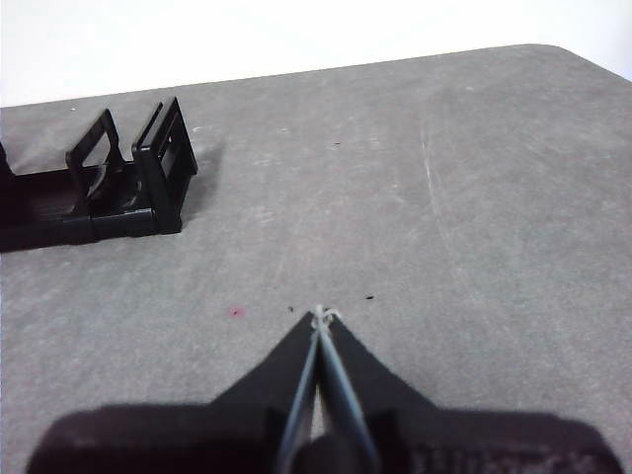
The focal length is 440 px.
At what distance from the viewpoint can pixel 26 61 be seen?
2.210 feet

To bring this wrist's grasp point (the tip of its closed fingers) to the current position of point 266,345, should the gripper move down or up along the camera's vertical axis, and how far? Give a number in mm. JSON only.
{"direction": "down", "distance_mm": 36}

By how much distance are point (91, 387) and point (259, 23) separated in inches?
23.12

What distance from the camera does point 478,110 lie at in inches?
20.63

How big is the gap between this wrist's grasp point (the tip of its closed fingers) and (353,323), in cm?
15.4

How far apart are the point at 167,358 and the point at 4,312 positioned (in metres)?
0.138

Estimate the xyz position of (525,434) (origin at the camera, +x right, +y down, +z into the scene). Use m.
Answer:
(0.025, 0.024, 0.055)

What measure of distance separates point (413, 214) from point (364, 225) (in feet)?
0.137

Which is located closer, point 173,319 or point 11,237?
point 173,319

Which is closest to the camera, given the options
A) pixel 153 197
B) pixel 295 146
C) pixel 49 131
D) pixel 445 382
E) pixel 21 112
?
pixel 445 382

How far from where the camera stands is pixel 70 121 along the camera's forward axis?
621 mm

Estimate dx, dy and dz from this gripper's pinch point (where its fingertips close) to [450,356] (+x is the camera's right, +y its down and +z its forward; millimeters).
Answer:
(69, 38, 125)

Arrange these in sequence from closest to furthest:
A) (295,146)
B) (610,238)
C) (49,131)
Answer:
(610,238), (295,146), (49,131)

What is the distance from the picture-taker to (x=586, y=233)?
0.324 meters

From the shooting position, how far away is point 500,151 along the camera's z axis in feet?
1.431

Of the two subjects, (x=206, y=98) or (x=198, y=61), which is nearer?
(x=206, y=98)

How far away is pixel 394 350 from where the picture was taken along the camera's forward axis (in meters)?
0.255

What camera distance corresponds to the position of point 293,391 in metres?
0.084

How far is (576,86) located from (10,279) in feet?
2.077

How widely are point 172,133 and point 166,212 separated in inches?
3.42

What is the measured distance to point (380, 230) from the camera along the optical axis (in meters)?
0.351

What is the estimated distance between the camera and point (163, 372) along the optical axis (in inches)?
10.10

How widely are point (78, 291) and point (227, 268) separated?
0.106 meters

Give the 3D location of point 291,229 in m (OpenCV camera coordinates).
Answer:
(-0.026, -0.005, 0.363)

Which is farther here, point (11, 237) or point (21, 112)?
point (21, 112)

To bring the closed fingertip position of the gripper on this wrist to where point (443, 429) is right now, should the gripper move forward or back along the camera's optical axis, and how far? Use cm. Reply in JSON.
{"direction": "back", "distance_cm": 6.8}

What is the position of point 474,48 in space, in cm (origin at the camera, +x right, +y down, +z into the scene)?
(24.2, -30.0, 71.8)
